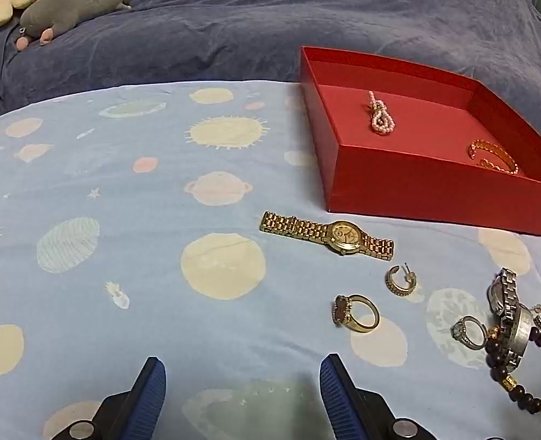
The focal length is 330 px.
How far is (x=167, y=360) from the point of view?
0.436 feet

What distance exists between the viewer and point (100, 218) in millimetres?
199

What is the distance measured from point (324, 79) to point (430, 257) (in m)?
0.267

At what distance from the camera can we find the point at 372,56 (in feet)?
1.157

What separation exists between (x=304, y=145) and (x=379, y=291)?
0.472ft

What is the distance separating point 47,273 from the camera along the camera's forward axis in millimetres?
164

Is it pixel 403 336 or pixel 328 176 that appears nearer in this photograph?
pixel 403 336

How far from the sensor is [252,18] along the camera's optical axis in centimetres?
76.6

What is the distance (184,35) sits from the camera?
0.745m

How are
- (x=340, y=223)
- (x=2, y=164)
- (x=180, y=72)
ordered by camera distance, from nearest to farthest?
(x=340, y=223)
(x=2, y=164)
(x=180, y=72)

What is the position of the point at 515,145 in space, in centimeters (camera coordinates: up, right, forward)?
(9.7, 27.2, 29.6)

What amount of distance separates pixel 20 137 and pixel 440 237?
399mm

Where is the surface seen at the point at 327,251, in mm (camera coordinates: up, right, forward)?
(-17, 32, 186)

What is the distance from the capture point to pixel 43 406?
0.108m

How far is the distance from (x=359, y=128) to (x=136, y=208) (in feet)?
0.690

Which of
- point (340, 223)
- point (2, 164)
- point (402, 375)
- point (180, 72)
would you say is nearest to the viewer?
point (402, 375)

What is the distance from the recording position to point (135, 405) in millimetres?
78

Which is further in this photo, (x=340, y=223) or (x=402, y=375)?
(x=340, y=223)

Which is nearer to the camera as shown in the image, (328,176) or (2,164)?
(328,176)

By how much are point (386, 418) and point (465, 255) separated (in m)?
0.153

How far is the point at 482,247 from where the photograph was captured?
0.199 m

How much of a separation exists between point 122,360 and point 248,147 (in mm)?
186

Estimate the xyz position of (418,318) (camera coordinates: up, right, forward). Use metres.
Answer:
(-0.047, 0.078, 0.156)
